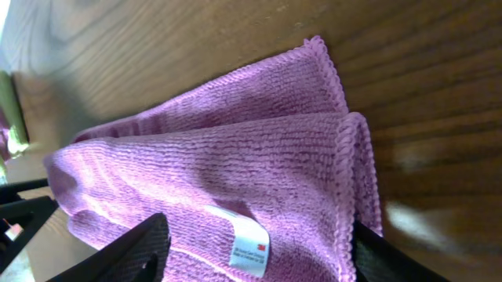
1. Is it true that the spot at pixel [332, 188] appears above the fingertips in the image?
Yes.
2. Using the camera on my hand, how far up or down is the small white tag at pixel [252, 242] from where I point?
Target offset 1.7 centimeters down.
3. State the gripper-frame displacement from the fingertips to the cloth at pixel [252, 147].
You'd move 0.1 centimeters right, 3.0 centimeters up and 1.1 centimeters forward.
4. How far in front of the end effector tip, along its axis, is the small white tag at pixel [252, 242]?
About 1.1 centimeters, forward only.
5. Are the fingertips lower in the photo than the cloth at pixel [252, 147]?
Yes.
